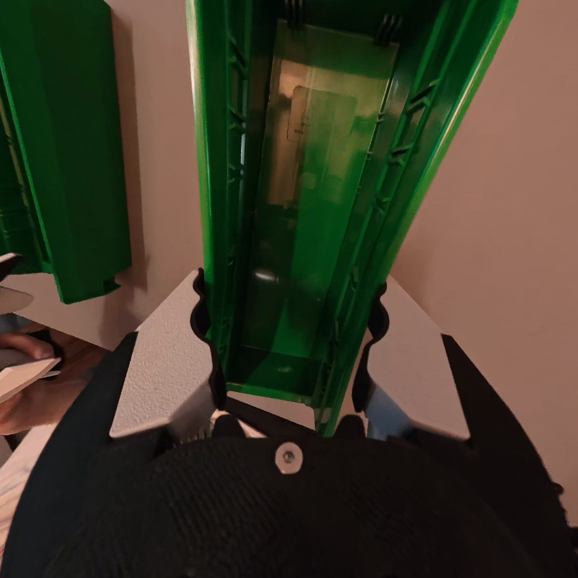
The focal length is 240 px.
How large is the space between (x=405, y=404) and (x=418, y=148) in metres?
0.10

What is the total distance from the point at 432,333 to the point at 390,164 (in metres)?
0.09

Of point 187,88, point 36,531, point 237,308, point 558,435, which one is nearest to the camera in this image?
point 36,531

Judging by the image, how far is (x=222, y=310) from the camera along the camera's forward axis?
0.15 meters

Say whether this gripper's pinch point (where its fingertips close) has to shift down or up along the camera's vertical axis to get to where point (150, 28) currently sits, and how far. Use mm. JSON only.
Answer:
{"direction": "up", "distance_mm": 226}

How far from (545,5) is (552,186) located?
12.3cm

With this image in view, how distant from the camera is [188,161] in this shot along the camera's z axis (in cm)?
26.4

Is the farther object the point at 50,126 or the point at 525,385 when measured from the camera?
the point at 525,385

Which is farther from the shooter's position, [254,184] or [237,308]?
[237,308]

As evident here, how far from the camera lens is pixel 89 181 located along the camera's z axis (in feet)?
0.81

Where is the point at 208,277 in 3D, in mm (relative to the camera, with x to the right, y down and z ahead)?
(-42, -6, 125)

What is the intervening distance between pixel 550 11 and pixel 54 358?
1.419ft

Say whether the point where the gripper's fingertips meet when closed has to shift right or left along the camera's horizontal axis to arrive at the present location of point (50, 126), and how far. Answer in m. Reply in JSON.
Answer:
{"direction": "left", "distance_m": 0.198}

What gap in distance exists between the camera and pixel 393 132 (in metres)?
0.13

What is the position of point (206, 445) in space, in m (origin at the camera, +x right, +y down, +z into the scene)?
(-0.017, 0.033, 0.051)

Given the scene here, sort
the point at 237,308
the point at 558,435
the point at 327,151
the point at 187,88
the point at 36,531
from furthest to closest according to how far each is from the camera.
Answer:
the point at 558,435 > the point at 187,88 > the point at 237,308 > the point at 327,151 > the point at 36,531

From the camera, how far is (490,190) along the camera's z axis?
21.3 centimetres

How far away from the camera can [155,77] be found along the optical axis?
23.9cm

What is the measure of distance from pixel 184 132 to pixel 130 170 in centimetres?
8.8

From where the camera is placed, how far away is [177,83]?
0.24 m

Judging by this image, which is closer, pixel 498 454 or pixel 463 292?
pixel 498 454

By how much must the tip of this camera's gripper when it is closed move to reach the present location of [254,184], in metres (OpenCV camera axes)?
(-0.024, -0.056, 0.011)

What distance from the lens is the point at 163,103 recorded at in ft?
0.81

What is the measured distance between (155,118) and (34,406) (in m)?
0.34

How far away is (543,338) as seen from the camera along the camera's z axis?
0.25m

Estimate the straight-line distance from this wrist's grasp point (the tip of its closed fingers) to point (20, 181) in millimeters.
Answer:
327

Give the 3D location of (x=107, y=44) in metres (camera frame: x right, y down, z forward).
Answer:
(-0.171, -0.230, 0.228)
